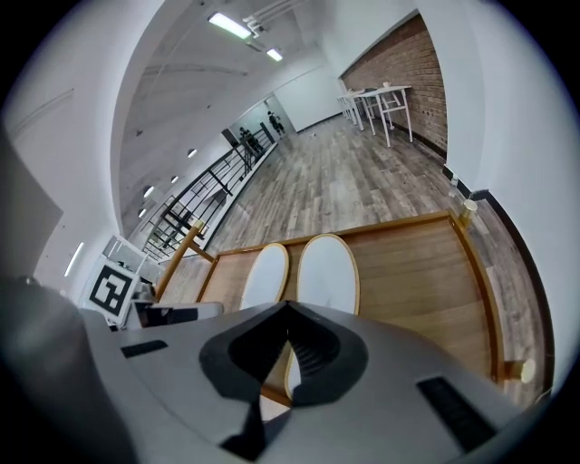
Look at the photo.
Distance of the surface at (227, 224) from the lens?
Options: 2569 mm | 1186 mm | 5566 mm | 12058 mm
2569 mm

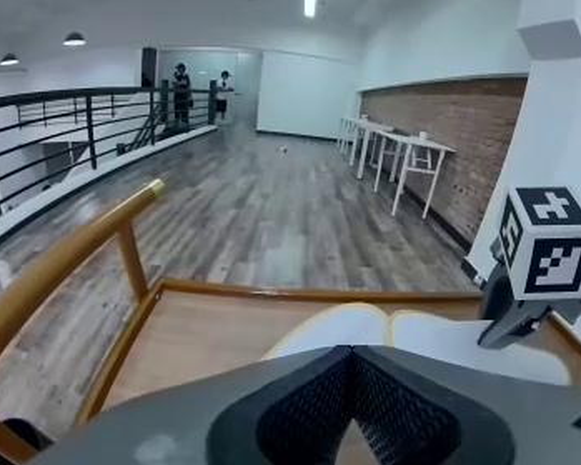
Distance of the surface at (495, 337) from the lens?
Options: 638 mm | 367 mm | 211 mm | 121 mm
211 mm

